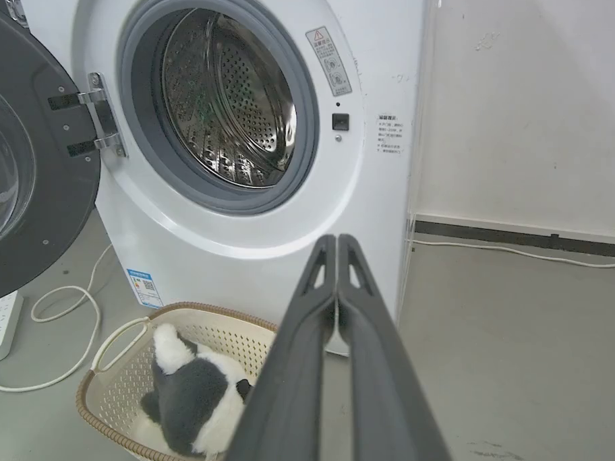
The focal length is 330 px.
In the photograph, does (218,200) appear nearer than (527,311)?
Yes

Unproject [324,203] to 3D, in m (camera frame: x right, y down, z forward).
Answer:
(0.026, -0.042, 0.499)

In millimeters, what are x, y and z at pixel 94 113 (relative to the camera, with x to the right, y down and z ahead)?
(-346, -191, 551)

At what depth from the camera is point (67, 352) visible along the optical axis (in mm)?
755

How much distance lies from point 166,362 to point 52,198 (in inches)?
12.59

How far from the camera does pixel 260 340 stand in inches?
23.37

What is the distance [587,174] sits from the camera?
0.783 metres

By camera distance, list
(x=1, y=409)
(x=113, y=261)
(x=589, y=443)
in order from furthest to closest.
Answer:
(x=113, y=261), (x=1, y=409), (x=589, y=443)

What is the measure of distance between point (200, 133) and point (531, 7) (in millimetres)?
767

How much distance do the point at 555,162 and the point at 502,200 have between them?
0.524 ft

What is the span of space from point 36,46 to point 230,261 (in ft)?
1.389

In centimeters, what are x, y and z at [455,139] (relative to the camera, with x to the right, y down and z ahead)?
(40.1, -24.8, 86.4)

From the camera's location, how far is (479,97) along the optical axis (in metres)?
0.793

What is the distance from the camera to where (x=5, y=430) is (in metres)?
0.610

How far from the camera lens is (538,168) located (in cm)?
81.9

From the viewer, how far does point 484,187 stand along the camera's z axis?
0.896 metres

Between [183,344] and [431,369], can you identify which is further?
[431,369]

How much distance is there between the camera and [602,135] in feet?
2.392

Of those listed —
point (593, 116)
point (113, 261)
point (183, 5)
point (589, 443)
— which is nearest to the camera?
point (183, 5)

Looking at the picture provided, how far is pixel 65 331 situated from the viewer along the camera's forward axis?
814 mm

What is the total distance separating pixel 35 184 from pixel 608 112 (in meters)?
1.149

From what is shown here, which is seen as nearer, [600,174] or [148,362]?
[148,362]

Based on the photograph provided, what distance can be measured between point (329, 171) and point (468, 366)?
1.591 ft
